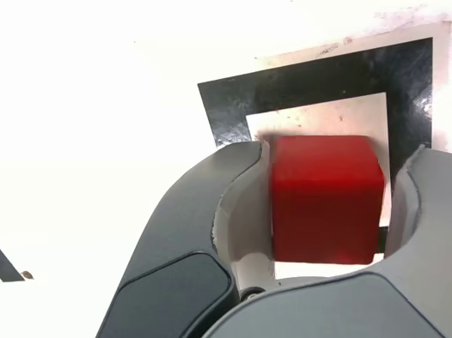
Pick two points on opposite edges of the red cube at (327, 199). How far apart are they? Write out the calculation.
Actual span: about 3.7 cm
Edges: (271, 199), (381, 199)
Span in the image = 381 - 271 = 110 px
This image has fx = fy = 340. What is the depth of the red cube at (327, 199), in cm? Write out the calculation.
Distance = focal length * actual span / span in the image = 340 * 3.7 / 110 = 11.4 cm
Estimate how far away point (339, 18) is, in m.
0.13
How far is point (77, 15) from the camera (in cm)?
14.1
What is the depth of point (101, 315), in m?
0.24
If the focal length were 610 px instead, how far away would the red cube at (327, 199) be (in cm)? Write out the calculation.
Distance = focal length * actual span / span in the image = 610 * 3.7 / 110 = 20.5 cm
